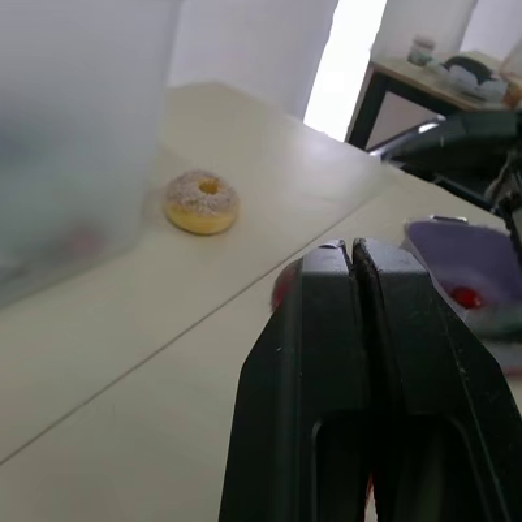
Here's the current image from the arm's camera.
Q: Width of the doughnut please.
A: 7.3 centimetres
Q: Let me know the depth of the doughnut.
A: 49.3 centimetres
